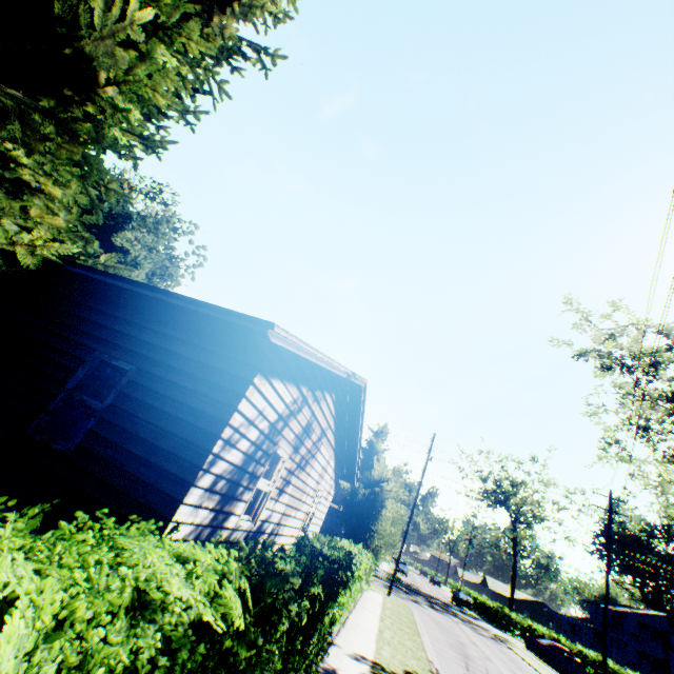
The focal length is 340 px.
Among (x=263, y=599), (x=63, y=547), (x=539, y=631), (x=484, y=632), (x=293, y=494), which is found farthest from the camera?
(x=539, y=631)

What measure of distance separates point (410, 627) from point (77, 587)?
1977 cm

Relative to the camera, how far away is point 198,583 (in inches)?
108

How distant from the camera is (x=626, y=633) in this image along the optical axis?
48.7 meters

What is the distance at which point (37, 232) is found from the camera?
16.1 feet

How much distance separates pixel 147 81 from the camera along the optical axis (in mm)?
7410

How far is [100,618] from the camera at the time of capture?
174cm

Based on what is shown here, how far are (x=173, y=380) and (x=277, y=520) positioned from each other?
15.8ft

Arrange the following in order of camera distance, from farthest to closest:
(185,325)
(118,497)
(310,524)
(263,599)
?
(310,524) > (185,325) > (118,497) > (263,599)

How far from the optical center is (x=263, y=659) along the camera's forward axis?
387cm

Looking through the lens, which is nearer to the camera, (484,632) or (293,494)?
(293,494)

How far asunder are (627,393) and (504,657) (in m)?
18.9

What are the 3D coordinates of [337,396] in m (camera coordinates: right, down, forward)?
(0.02, 1.79, 10.16)

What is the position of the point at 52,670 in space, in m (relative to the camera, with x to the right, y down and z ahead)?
(-1.39, 1.63, 1.65)

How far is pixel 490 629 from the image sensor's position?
35.6m

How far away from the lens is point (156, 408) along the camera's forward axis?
533 centimetres

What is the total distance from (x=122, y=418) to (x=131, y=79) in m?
6.48

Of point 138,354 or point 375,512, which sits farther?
point 375,512

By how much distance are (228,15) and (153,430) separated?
11.0m

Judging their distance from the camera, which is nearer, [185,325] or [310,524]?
[185,325]

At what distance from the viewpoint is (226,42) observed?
1002 centimetres

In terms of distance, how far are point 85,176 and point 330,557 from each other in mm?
10267

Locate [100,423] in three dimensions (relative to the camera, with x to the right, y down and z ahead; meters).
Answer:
(-3.73, 1.37, 5.31)
